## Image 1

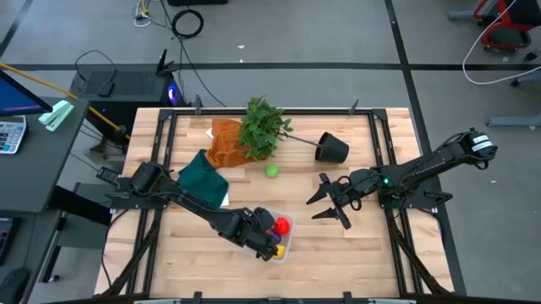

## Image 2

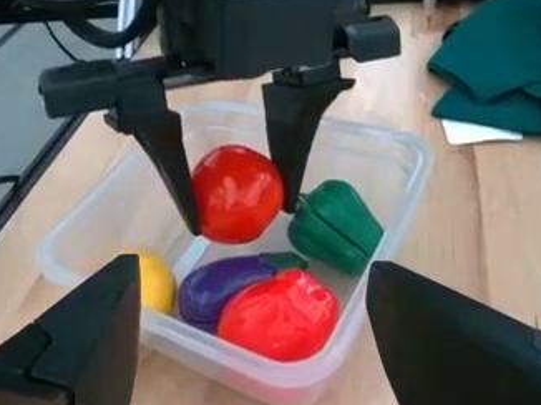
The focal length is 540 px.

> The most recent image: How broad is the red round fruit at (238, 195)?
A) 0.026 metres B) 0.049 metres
B
